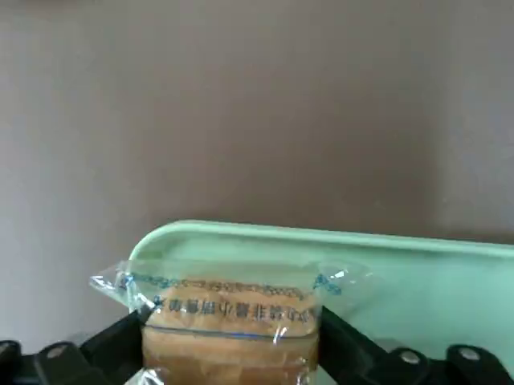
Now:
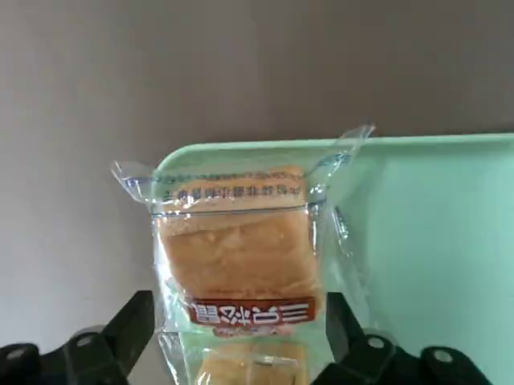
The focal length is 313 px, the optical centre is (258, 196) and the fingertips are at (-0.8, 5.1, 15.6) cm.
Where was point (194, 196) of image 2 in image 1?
[190, 308]
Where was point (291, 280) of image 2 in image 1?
out of view
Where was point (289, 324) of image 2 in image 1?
out of view
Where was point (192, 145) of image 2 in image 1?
[182, 223]
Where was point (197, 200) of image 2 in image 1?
[193, 314]
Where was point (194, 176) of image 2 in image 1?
[191, 280]
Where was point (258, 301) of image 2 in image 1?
out of view
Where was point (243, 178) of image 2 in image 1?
[249, 291]
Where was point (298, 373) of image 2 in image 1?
out of view
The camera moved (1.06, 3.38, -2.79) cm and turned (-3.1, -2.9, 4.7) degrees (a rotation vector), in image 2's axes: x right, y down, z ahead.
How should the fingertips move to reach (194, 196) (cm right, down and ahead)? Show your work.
Match in image 1: (190, 308)
Lens distortion: small
Without the rotation = (190, 308) rotated by (3.1, 2.9, -4.7) degrees = (216, 293)
Shift in y = 293 − 196 = 97 px
Pixels from centre = 293 − 196 = 97 px
Depth = (focal length × move down − pixels from centre × move ahead) ÷ shift = (313 × 3.38 − 97 × (-2.79)) ÷ 97 = (1057.94 − (-270.63)) ÷ 97 = 1328.57 ÷ 97 = 13.7 cm
Right of the camera = (x − centre x) × depth ÷ focal length = (194 − 258) × 13.7 ÷ 313 = -2.8 cm
Down from the camera = (y − centre y) × depth ÷ focal length = (196 − 196) × 13.7 ÷ 313 = 0.0 cm
From the fingertips = (right, down, depth) − fingertips = (-2.8, 0.0, 13.7) − (-0.8, 5.1, 15.6) = (-2.0, -5.1, -1.9) cm
Between the fingers? no
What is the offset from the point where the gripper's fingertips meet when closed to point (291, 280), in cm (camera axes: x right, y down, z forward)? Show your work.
Match in image 1: out of view, so can't triangulate
Depth ≈ 14.6 cm
Right of the camera = (x − centre x) × depth ÷ focal length = (291 − 258) × 14.6 ÷ 313 = 1.5 cm
Down from the camera = (y − centre y) × depth ÷ focal length = (280 − 196) × 14.6 ÷ 313 = 3.9 cm
From the fingertips = (right, down, depth) − fingertips = (1.5, 3.9, 14.6) − (-0.8, 5.1, 15.6) = (2.3, -1.2, -1.0) cm
Between the fingers? maybe
